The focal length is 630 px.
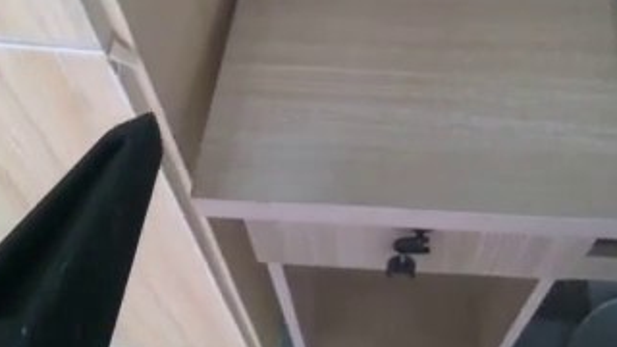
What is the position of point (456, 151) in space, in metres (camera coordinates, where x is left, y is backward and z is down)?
(-0.108, -0.475, -0.016)

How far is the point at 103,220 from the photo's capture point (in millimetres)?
103

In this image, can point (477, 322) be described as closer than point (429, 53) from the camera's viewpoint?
No

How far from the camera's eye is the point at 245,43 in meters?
0.545

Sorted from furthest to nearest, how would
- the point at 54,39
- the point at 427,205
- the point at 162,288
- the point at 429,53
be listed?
the point at 162,288, the point at 429,53, the point at 427,205, the point at 54,39

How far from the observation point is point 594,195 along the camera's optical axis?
44.9 centimetres

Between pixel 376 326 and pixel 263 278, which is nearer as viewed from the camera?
pixel 263 278

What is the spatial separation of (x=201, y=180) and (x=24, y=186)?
201 millimetres

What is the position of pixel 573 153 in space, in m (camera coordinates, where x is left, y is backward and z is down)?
(-0.196, -0.469, -0.015)

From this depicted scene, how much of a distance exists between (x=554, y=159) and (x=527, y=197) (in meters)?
0.041

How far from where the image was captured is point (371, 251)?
0.534 meters

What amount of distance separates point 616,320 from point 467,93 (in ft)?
2.520

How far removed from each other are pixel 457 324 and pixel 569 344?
22.4cm

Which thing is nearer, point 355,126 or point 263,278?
point 355,126

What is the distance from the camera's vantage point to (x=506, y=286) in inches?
30.79

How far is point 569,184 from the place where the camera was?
1.492 ft

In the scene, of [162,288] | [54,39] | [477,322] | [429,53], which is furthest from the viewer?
[477,322]

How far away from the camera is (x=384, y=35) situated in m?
0.541

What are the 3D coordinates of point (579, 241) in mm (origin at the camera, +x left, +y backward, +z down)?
(-213, -500, 54)

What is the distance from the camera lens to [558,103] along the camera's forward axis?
49.5 cm

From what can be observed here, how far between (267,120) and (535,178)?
20.5cm

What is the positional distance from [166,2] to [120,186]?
1.255ft

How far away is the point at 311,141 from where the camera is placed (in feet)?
1.598
